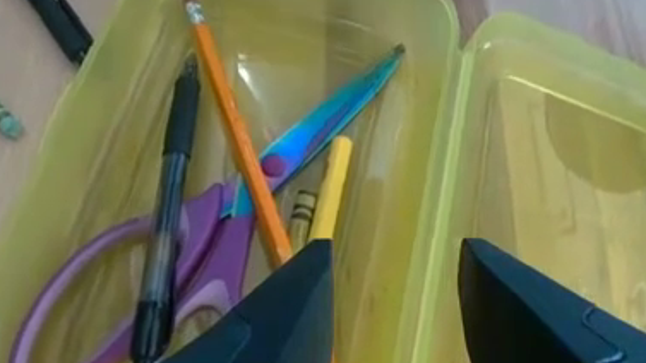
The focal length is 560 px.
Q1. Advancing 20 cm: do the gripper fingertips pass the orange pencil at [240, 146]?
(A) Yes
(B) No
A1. (A)

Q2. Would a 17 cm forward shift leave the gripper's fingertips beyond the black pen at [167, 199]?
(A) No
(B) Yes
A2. (B)

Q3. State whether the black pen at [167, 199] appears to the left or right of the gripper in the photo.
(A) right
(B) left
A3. (B)

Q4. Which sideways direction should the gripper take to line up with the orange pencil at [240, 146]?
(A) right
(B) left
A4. (B)

